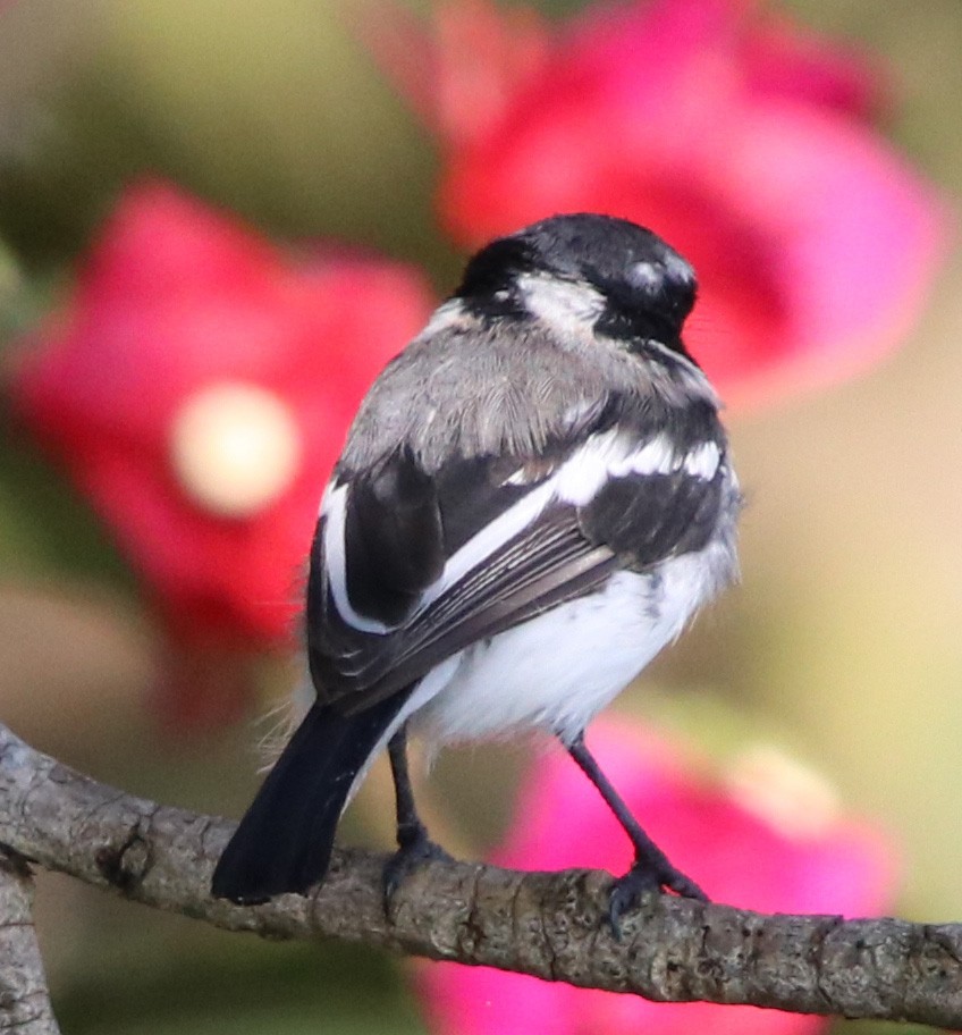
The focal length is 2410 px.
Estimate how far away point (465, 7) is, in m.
0.410
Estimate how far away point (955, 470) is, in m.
0.395
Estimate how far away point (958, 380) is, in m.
0.397
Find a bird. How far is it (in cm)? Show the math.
Location: (507, 541)
Edge pixels: (309, 888), (655, 235)
Span in the image = √((655 − 309)² + (888 − 235)²) = 739 px
True span ≈ 9.8 cm
Depth = focal length × true span / span in the image = 2410 × 9.8 / 739 = 32.0 cm
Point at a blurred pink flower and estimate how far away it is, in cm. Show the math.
Location: (213, 401)
Edge pixels: (186, 705), (222, 215)
Span in the image = √((222 − 186)² + (705 − 215)²) = 491 px
True span ≈ 8.3 cm
Depth = focal length × true span / span in the image = 2410 × 8.3 / 491 = 40.7 cm
